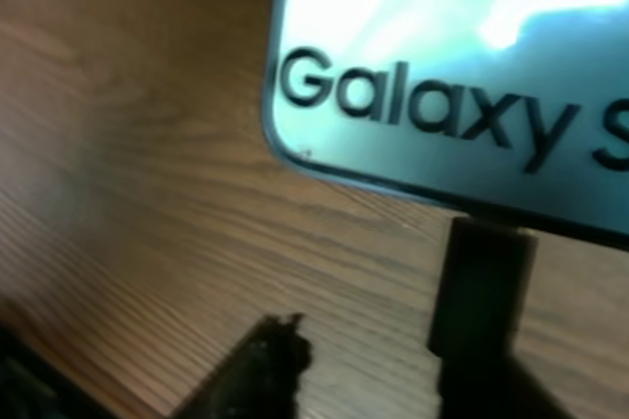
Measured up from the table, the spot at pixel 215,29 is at 0.0in.
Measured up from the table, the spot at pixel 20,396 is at 1.3in.
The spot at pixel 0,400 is 1.6in above the table.
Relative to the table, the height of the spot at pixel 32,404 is 1.2in.
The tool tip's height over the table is 7.7in.
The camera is 11.3in above the table.
